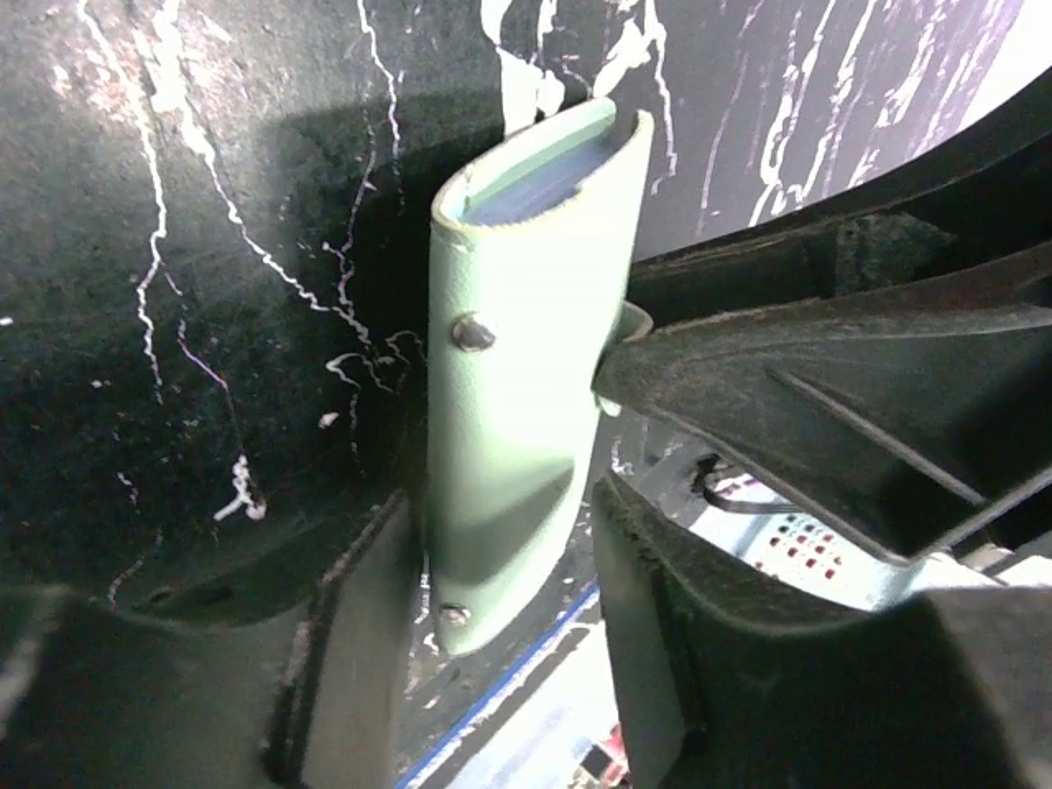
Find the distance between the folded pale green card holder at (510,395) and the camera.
roughly 11.0 centimeters

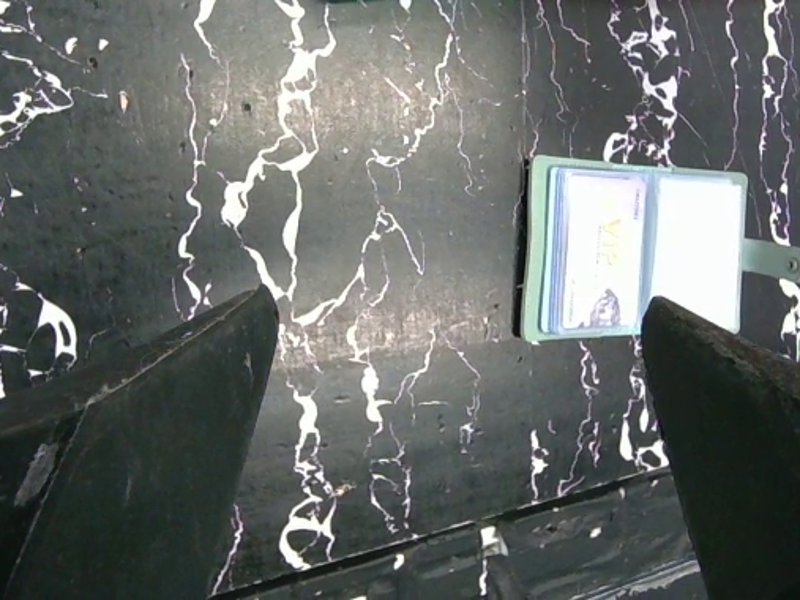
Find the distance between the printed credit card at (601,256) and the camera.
roughly 35.4 centimeters

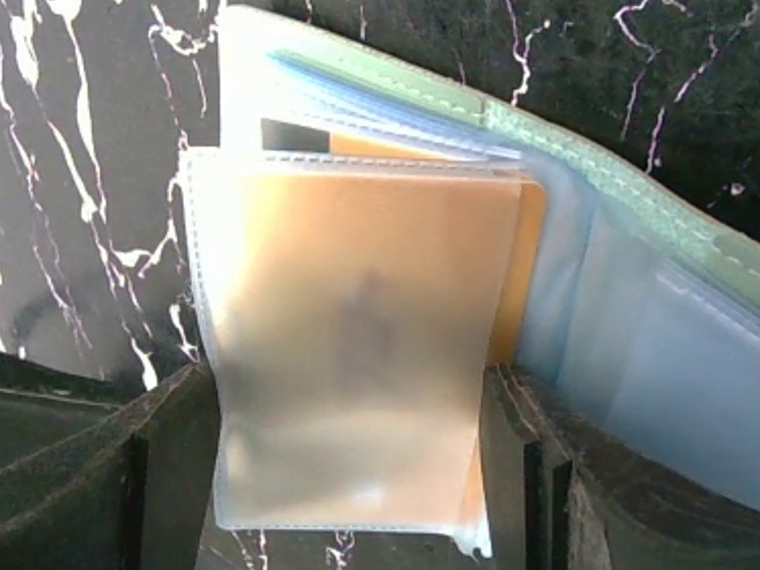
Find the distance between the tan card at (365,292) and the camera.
roughly 13.2 centimeters

